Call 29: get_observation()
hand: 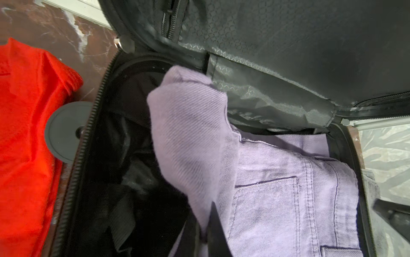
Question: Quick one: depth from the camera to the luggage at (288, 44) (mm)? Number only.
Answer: 133

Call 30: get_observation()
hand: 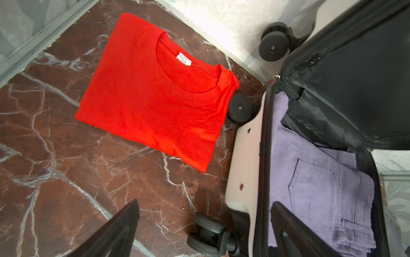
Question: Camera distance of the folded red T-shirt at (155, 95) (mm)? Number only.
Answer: 262

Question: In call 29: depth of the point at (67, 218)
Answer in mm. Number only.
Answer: 75

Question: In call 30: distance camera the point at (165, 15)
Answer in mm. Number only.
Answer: 342

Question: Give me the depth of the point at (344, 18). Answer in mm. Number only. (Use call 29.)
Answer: 105

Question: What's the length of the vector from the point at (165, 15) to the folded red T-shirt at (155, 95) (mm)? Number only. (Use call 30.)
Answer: 210

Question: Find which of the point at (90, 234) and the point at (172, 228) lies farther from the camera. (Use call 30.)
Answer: point at (172, 228)

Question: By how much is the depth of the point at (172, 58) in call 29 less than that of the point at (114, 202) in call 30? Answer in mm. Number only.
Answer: 86

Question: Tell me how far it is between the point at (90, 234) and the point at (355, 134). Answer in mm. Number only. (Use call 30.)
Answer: 570

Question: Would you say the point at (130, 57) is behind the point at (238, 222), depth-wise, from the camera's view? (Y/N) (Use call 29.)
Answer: N.

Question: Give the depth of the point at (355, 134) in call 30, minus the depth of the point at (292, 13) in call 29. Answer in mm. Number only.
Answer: 252

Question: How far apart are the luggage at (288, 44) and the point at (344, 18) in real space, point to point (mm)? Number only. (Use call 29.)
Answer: 37

